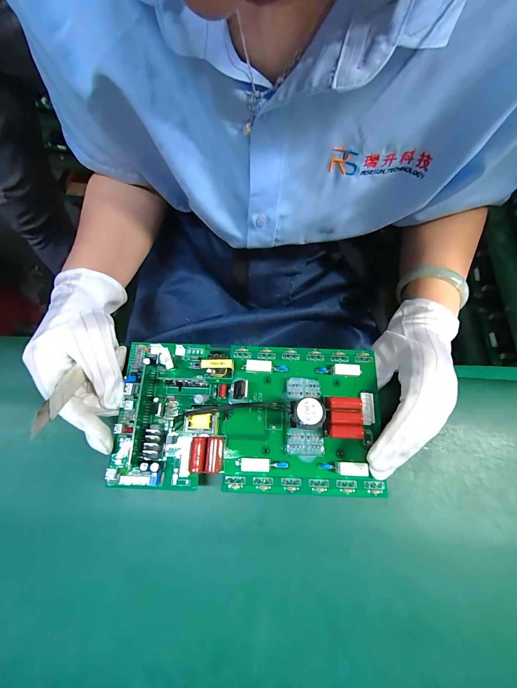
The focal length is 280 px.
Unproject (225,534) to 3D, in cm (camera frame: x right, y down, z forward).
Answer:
(-3.0, 17.1, 25.4)

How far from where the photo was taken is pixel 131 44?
0.190 m

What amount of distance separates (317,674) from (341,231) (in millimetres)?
386

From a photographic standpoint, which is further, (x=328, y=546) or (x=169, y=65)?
(x=328, y=546)

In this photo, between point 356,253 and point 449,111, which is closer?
point 449,111

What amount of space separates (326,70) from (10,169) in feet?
2.307

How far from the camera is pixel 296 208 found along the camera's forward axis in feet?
0.879

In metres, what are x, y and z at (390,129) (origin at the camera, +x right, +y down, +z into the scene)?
(0.097, -0.157, 0.208)

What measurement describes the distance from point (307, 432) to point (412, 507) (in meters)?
0.120

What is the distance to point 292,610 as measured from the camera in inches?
9.17

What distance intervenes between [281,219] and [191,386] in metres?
0.182

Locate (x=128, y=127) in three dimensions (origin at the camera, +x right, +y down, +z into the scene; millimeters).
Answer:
(-111, -185, 242)

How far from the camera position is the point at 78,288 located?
0.261 metres

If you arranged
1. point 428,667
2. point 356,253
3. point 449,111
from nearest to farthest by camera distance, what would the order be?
point 449,111 < point 428,667 < point 356,253

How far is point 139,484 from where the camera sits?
227 mm

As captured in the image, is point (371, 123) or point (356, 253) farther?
point (356, 253)

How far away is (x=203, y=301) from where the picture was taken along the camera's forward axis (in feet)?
1.378

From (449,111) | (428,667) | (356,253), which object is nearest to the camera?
(449,111)

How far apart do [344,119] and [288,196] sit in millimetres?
68

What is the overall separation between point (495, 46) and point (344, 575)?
38.4cm

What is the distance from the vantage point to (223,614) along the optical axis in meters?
0.231

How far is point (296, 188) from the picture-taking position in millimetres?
252

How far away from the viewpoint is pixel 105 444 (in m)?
0.230
